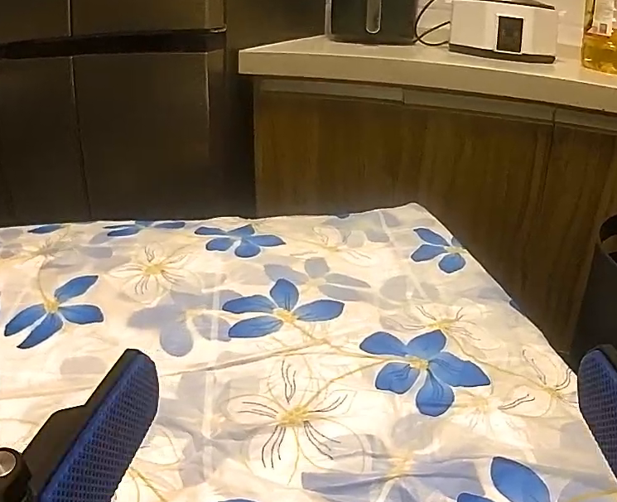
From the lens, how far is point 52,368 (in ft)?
1.176

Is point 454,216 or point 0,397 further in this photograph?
point 454,216

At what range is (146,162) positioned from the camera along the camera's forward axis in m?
1.049

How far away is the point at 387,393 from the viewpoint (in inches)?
13.74

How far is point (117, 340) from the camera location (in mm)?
391

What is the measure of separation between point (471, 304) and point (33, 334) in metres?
0.401

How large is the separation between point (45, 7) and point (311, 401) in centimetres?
109.6

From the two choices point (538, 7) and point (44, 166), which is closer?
point (538, 7)

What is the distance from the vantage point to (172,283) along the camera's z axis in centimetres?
47.5

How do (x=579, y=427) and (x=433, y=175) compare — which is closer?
(x=579, y=427)

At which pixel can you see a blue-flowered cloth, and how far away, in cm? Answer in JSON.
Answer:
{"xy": [205, 337], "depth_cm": 40.4}

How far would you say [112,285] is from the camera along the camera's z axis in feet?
1.521

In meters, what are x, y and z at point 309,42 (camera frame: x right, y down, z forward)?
(-0.005, -0.491, 1.143)

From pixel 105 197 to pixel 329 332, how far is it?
35.25 inches

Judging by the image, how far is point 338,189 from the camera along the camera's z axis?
107.6 cm

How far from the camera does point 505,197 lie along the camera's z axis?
961mm

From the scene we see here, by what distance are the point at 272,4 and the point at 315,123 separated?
33.4cm

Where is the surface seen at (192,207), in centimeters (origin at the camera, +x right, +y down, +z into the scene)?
(-24.7, -9.0, 106.5)
